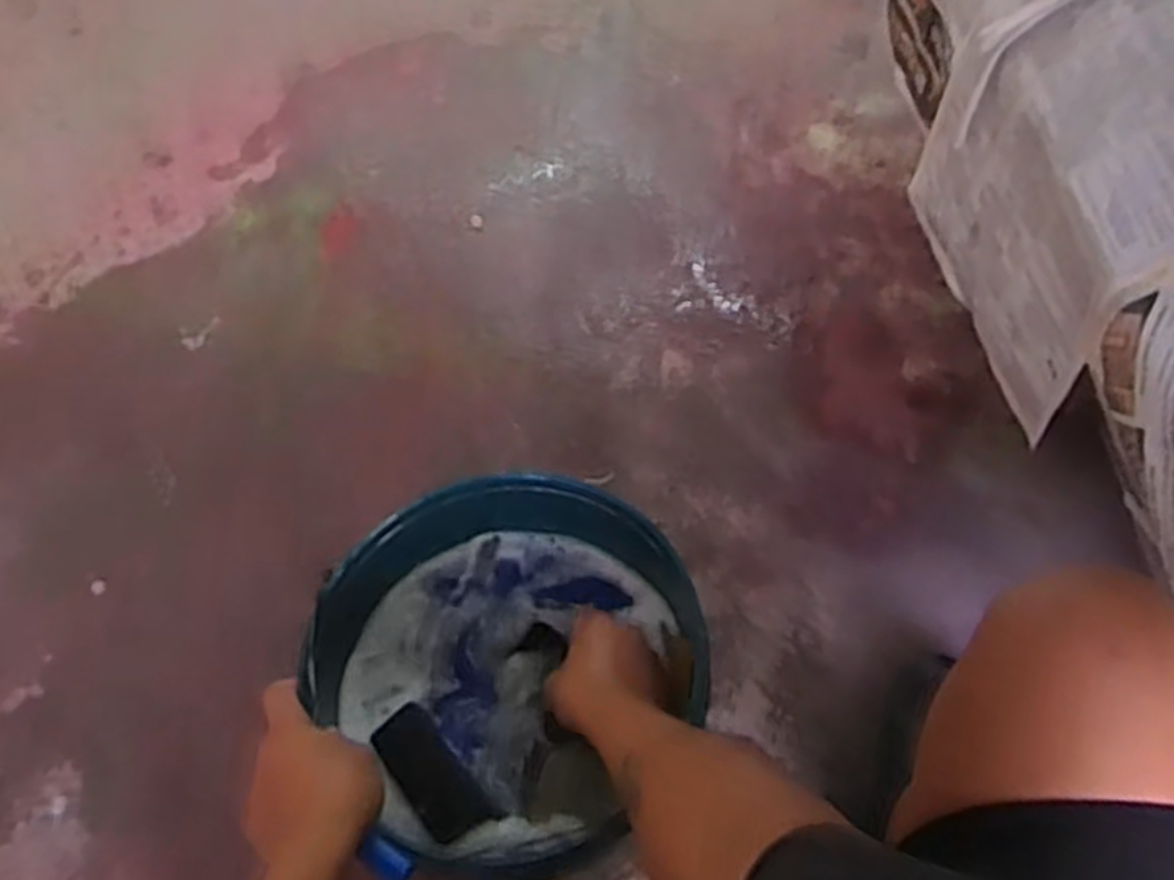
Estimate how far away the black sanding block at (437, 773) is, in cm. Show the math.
Edge pixels: (389, 717), (473, 829)
Real size ≈ 11.3 cm
Apparent size = √((473 - 389)² + (829 - 717)²) = 140 px
Focal length ≈ 990 px
Distance = focal length · real size / apparent size = 990 · 11.3 / 140 = 79.9 cm
